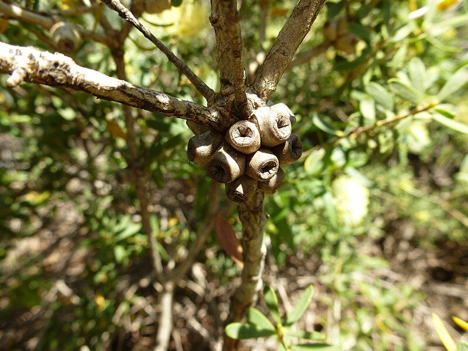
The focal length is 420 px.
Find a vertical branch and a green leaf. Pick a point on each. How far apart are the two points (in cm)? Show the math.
Vertical branch: pixel (139, 174), depth ≈ 14.0 cm
Green leaf: pixel (246, 331), depth ≈ 11.8 cm
Offset in the image plane ≈ 5.6 cm
Depth offset = 14.0 - 11.8 = 2.2 cm
Total distance = sqrt(offset in the image plane^2 + depth offset^2) = sqrt(5.6^2 + 2.2^2) = 6.0 cm
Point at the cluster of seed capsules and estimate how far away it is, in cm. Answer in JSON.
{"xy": [247, 151], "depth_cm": 8.5}
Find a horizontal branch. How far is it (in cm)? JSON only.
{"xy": [367, 129], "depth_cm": 13.6}
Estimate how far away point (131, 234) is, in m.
0.184
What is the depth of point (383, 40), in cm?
14.2
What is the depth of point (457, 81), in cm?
12.5
